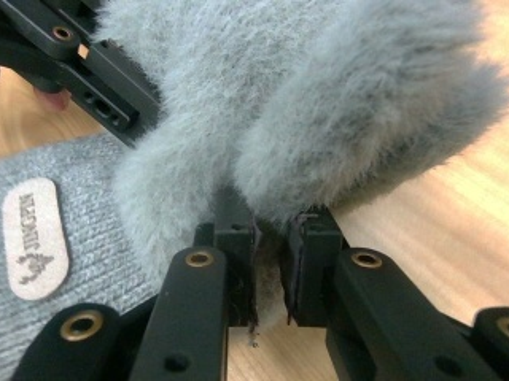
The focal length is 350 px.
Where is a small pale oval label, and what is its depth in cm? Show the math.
Location: (35, 238)
Edge pixels: (5, 244), (62, 234)
Apparent size = √((62 - 5)² + (244 - 234)²) = 58 px
True size ≈ 3.2 cm
Depth = focal length · true size / apparent size = 350 · 3.2 / 58 = 19.3 cm
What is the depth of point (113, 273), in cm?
16.4
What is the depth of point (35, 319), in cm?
15.9
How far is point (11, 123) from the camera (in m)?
0.228
